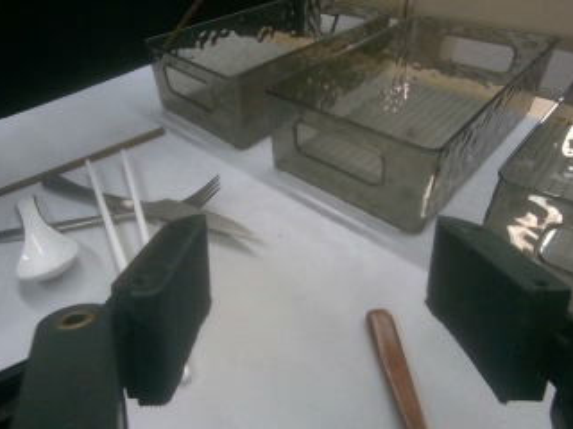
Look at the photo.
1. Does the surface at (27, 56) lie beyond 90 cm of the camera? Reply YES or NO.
NO.
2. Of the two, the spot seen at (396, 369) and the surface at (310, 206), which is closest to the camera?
The spot seen at (396, 369).
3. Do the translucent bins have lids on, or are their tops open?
Their tops are open
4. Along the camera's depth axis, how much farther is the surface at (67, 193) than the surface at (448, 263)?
26.1 cm.
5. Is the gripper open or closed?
The gripper is open.
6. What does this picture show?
A robot gripper's view of a white surface with utensils such as a white spoon, a knife, a fork and sticks, next to some translucent grey bins.
